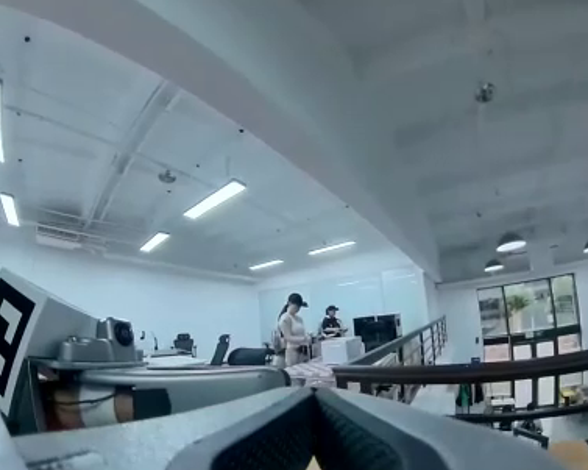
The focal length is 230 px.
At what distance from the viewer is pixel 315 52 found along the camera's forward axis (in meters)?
1.507

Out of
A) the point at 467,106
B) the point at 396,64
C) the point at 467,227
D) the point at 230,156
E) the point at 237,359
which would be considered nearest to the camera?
the point at 237,359

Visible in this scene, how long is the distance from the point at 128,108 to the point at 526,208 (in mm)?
7670

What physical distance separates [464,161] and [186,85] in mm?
4134

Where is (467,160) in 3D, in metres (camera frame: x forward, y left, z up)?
(3.283, -2.811, 1.330)

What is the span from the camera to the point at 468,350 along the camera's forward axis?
5160 mm

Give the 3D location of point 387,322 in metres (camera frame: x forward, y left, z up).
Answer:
(3.506, -1.540, -1.425)

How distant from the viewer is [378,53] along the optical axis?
1.970 metres

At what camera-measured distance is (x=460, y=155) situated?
3211 millimetres

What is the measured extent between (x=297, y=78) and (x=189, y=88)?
59.5cm

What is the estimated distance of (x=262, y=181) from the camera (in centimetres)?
399.5

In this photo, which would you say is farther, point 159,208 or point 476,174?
point 159,208

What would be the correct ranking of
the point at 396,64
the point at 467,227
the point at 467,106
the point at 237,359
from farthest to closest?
the point at 467,227 > the point at 467,106 > the point at 396,64 > the point at 237,359

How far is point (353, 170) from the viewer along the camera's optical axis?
1.532 m

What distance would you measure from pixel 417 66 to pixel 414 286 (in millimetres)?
4169

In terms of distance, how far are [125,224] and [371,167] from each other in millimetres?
5248

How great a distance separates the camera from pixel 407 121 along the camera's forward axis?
2.763 meters

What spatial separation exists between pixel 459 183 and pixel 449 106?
1.974 m

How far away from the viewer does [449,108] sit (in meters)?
2.466

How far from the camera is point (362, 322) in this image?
3733 millimetres

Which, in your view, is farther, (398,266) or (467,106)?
(398,266)

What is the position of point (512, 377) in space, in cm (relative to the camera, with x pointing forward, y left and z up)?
(57.9, -83.8, -52.4)

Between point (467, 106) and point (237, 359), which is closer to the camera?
point (237, 359)
